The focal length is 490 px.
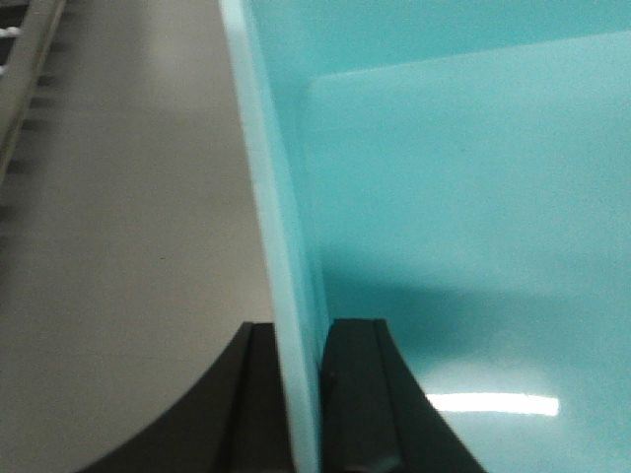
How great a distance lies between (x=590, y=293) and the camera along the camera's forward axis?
0.165m

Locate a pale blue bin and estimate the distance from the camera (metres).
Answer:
(473, 247), 0.173 metres

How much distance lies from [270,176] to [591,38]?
0.163m

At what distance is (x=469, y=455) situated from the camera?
0.212 ft

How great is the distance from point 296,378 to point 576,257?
136mm

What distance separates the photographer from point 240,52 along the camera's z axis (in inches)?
3.47

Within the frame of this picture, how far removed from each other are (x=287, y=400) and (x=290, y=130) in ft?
0.355

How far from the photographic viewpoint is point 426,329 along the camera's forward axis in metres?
0.167

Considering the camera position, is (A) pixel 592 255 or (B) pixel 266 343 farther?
(A) pixel 592 255

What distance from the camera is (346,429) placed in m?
0.068

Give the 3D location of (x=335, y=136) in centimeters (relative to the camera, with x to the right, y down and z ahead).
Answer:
(1.3, -2.9, 18.2)

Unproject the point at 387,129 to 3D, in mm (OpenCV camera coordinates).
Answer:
(32, -32, 184)

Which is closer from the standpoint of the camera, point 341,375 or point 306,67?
point 341,375

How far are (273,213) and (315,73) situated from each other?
10.8 centimetres

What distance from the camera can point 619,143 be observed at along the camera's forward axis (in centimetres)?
18.0

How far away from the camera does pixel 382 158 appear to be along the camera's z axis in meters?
0.181

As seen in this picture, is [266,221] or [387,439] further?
[266,221]

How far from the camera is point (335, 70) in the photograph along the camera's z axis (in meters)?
0.184
